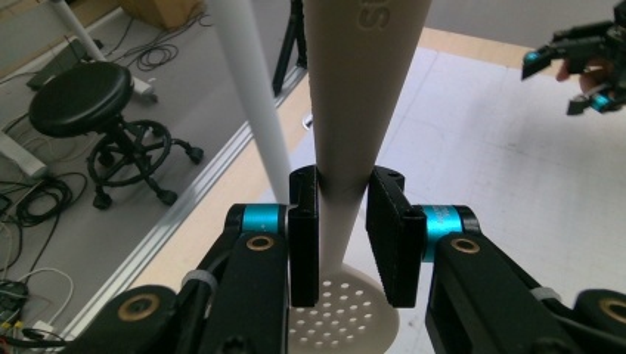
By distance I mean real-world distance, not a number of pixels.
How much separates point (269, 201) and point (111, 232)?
1023mm

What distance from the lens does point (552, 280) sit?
363mm

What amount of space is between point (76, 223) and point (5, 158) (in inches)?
21.58

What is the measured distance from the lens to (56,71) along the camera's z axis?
1.763 metres

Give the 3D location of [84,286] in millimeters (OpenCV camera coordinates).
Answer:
(-776, 374, 1080)

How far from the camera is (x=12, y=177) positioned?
1361 mm

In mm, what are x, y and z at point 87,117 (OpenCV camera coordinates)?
(-656, -174, 925)

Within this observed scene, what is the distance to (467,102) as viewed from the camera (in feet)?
1.748

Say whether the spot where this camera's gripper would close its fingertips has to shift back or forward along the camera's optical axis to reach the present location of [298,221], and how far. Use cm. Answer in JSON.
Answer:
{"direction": "back", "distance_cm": 3.7}

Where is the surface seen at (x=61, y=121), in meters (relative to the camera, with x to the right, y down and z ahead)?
(-0.722, -0.159, 0.911)

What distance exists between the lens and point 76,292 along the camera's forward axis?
3.510ft

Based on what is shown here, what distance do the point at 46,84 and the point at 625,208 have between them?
56.08 inches

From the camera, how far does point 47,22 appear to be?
4.690 ft

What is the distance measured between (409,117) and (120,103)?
88.3cm

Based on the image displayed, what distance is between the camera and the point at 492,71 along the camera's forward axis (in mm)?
570

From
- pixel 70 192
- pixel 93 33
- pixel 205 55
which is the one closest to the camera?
pixel 70 192

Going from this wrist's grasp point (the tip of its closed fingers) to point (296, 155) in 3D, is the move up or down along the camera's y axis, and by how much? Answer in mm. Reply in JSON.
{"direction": "up", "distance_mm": 41}

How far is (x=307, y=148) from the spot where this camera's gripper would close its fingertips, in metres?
0.398

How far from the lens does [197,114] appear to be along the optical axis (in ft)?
4.985

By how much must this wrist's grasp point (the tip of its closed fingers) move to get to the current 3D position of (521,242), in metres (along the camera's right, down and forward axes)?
(0.247, 0.073, 0.278)

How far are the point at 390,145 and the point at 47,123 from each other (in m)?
0.979

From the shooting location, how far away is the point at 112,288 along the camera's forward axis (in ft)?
3.482

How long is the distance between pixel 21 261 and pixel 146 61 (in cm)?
116.2

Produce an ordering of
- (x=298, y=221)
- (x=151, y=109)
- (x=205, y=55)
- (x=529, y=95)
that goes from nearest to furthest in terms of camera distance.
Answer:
(x=298, y=221) < (x=529, y=95) < (x=151, y=109) < (x=205, y=55)

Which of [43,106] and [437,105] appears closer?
[437,105]

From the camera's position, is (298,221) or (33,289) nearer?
(298,221)

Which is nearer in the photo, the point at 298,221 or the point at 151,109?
the point at 298,221
